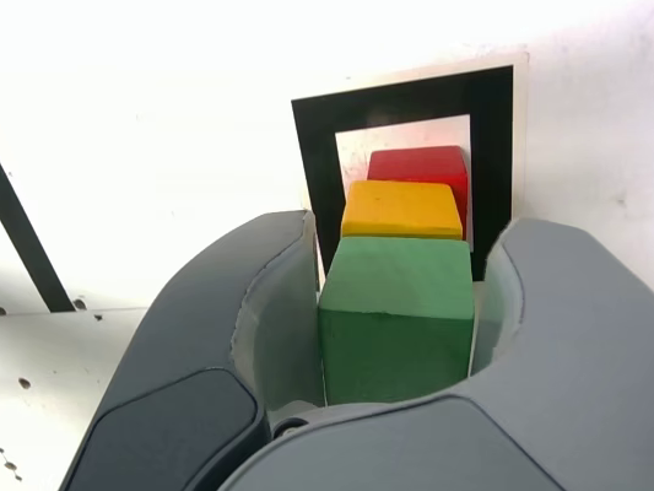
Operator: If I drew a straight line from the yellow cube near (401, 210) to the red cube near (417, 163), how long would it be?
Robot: Approx. 2.0 inches
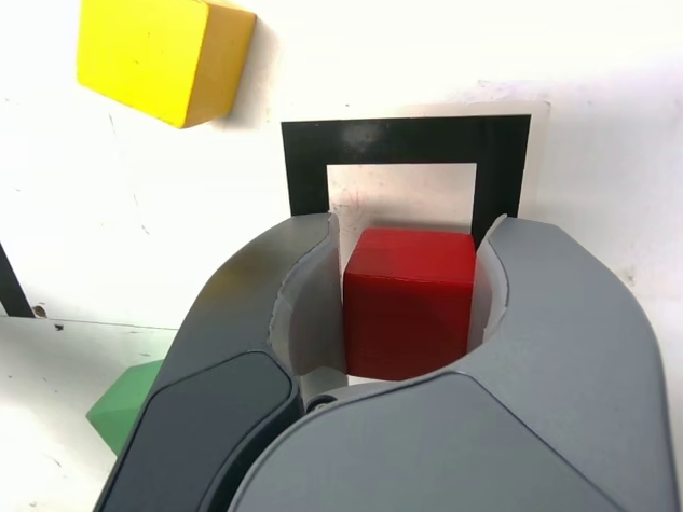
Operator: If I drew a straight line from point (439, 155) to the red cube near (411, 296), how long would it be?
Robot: Approx. 2.9 inches
